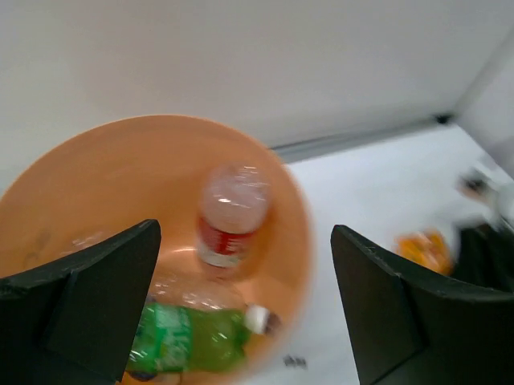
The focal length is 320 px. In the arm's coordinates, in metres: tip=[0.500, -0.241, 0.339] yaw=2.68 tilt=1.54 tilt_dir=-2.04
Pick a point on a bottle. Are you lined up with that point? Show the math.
Bottle: pixel (234, 196)
Where the gripper would land if lowered vertically: (224, 358)
Gap right in the picture ≈ -0.003 m
Gap up in the picture ≈ 0.089 m
Picture right, in the arm's axes = (cos(yaw), sin(yaw)) = (cos(2.68), sin(2.68)) = (-0.895, 0.445)
Picture up, in the arm's axes = (-sin(yaw), cos(yaw)) = (-0.445, -0.895)
Move = gap right * picture right + gap up * picture up = -0.003 * (-0.895, 0.445) + 0.089 * (-0.445, -0.895) = (-0.037, -0.081) m
Target = tip + move = (0.500, -0.241) + (-0.037, -0.081) = (0.463, -0.322) m
Length of the move = sqrt((-0.037)^2 + (-0.081)^2) = 0.089 m
Lined up (within 0.02 m)? 0.089 >= 0.02, so no
